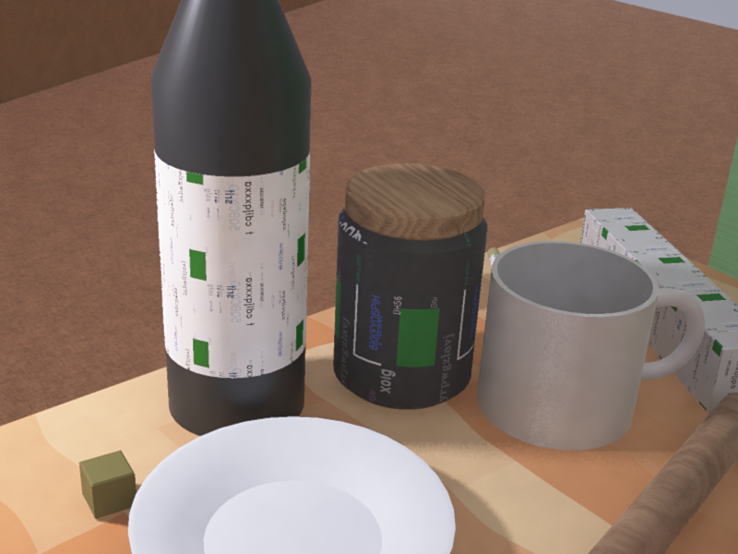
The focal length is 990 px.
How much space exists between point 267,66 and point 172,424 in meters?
0.206

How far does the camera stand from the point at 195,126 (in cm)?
44.8

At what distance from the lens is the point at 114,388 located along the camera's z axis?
1.853ft

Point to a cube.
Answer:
(108, 484)

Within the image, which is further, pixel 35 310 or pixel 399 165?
pixel 35 310

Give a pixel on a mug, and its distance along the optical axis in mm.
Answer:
[571,355], 506 mm

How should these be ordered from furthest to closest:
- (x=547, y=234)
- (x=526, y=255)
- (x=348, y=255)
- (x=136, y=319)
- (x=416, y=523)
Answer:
(x=136, y=319)
(x=547, y=234)
(x=526, y=255)
(x=348, y=255)
(x=416, y=523)

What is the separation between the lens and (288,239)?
1.599ft

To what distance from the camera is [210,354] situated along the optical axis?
502mm

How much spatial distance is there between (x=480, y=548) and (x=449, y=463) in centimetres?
6.4

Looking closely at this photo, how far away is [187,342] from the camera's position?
505mm

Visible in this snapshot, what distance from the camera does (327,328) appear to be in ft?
2.087

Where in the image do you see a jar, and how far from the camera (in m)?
[408,284], 0.516 m

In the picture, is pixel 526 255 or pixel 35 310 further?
pixel 35 310

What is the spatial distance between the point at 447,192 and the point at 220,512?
202 mm

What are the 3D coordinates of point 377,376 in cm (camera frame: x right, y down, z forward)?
(0.5, 5.5, 54.6)

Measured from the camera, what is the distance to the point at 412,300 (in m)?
0.521

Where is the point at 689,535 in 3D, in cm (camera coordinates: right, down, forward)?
(15.4, 12.4, 47.7)

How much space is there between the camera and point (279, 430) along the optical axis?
0.508 m

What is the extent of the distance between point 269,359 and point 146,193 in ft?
8.054
